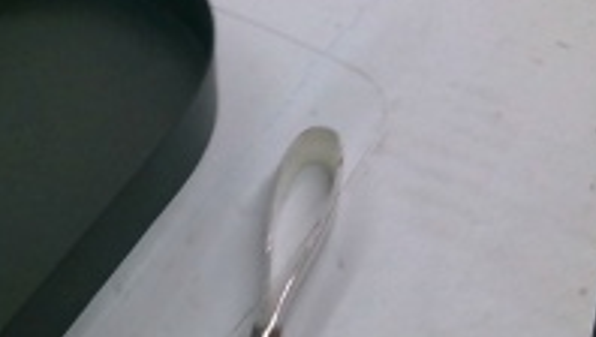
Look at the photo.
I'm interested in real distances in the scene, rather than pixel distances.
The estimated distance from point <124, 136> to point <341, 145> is 78 millimetres.
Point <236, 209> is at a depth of 220 millimetres.
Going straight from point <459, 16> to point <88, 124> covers 158 millimetres.
